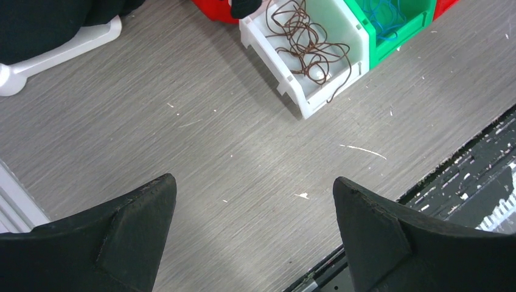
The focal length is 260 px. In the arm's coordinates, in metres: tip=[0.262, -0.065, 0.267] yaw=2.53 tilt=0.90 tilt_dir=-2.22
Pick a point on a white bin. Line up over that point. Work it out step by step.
White bin: pixel (330, 13)
Spot straight below the gripper: (249, 164)
Gap right in the image: about 0.112 m
Gap up in the image: about 0.208 m
Image right, in the arm's axes = (cos(yaw), sin(yaw)) = (cos(2.53), sin(2.53)) = (-0.819, 0.574)
Image up, in the arm's axes = (-sin(yaw), cos(yaw)) = (-0.574, -0.819)
Move = gap right * image right + gap up * image up = 0.112 * (-0.819, 0.574) + 0.208 * (-0.574, -0.819) = (-0.211, -0.106) m
Goal = tip + move = (0.262, -0.065) + (-0.211, -0.106) = (0.051, -0.171) m
Length of the move = sqrt((-0.211)^2 + (-0.106)^2) = 0.236 m
Lined up before the move (within 0.02 m)? 0.236 >= 0.02, so no
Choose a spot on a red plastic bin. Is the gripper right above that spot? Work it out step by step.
Red plastic bin: pixel (215, 11)
Spot straight below the gripper: (249, 164)
Gap right in the image: about -0.049 m
Gap up in the image: about 0.222 m
Image right, in the arm's axes = (cos(yaw), sin(yaw)) = (cos(2.53), sin(2.53)) = (-0.819, 0.574)
Image up, in the arm's axes = (-sin(yaw), cos(yaw)) = (-0.574, -0.819)
Move = gap right * image right + gap up * image up = -0.049 * (-0.819, 0.574) + 0.222 * (-0.574, -0.819) = (-0.087, -0.210) m
Goal = tip + move = (0.262, -0.065) + (-0.087, -0.210) = (0.175, -0.275) m
Length of the move = sqrt((-0.087)^2 + (-0.210)^2) = 0.227 m
Lined up (within 0.02 m)? 0.227 >= 0.02, so no
